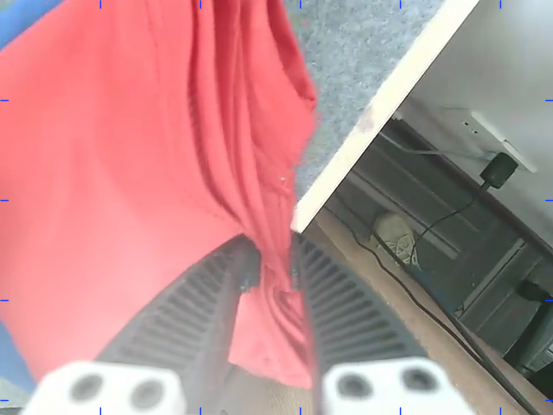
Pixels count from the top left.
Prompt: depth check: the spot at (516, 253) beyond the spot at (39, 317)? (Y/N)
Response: Y

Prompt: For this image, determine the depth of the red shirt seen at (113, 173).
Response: The estimated depth of the red shirt seen at (113, 173) from the camera is 16.0 cm.

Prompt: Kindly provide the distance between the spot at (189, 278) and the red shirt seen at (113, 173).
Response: Taking depth into account, the spot at (189, 278) and the red shirt seen at (113, 173) are 7.8 cm apart.

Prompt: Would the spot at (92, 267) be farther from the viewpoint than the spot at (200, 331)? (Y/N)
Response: Y

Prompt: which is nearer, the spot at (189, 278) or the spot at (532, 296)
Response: When the spot at (189, 278) and the spot at (532, 296) are compared by distance to the camera, the closer is the spot at (189, 278).

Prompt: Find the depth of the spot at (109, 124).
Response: Along the camera's viewing axis, the spot at (109, 124) is 15.4 cm out.

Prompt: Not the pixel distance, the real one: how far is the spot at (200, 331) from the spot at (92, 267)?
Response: distance from the spot at (200, 331) to the spot at (92, 267) is roughly 10.5 cm

